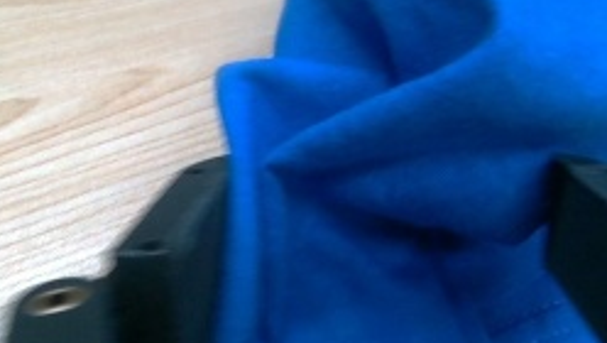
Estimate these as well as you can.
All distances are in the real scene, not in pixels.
From the spot at pixel (510, 138) to the spot at pixel (537, 207) it is 15 millimeters.
From the spot at pixel (439, 258) to the spot at pixel (255, 140) it is 48 millimeters.
From the spot at pixel (483, 312) to the spot at pixel (356, 57) it is 60 millimeters.
The spot at pixel (356, 57) has a depth from the camera of 114 millimeters.
From the camera's viewpoint, the closer of the spot at pixel (564, 251) and the spot at pixel (483, 312) is the spot at pixel (564, 251).
The distance between the lens and the spot at pixel (537, 207) is 94 millimeters.
From the viewpoint of this photo, the spot at pixel (255, 140) is 110 millimeters away.
